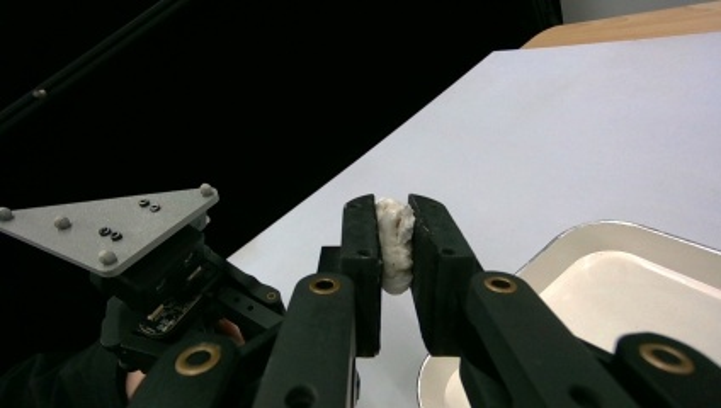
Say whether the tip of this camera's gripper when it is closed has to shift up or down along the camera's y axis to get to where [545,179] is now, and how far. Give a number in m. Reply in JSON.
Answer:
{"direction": "up", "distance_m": 0.026}

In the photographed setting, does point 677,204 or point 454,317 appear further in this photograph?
point 677,204

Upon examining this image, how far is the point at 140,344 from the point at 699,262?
9.94 inches

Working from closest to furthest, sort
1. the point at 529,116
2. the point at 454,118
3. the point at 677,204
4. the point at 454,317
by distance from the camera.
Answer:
1. the point at 454,317
2. the point at 677,204
3. the point at 529,116
4. the point at 454,118

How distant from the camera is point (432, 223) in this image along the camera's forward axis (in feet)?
0.288

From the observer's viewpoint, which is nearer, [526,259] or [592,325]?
[592,325]

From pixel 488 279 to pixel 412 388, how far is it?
0.176 meters

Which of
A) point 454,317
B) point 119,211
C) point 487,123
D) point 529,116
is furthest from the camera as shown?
point 487,123

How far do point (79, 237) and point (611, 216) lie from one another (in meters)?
0.280

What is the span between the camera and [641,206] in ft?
0.741

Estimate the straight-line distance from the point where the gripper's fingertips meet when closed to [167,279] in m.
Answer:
0.098

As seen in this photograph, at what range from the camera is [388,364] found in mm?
241

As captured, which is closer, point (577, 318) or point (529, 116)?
point (577, 318)

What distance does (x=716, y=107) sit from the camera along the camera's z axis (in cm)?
25.2

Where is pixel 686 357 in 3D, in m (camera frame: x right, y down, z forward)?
(0.046, 0.022, 0.052)

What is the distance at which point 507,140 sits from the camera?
14.28 inches

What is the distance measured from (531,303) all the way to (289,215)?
47.0 centimetres

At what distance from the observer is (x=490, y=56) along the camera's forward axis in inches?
22.29

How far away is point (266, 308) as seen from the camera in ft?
0.560

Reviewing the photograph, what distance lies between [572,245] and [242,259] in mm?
394

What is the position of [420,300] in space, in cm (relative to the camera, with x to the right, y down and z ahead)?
(1.4, 2.2, 8.6)

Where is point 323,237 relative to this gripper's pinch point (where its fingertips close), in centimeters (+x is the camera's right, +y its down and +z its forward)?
(-4.9, 3.1, 30.3)

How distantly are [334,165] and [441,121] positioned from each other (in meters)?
0.546

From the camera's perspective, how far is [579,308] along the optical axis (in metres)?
0.198

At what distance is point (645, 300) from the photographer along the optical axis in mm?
183

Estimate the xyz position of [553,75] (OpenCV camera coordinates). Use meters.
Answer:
(0.217, -0.143, 0.412)

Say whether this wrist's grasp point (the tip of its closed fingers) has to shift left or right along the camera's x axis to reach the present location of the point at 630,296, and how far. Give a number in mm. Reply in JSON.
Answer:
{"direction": "right", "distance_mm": 130}
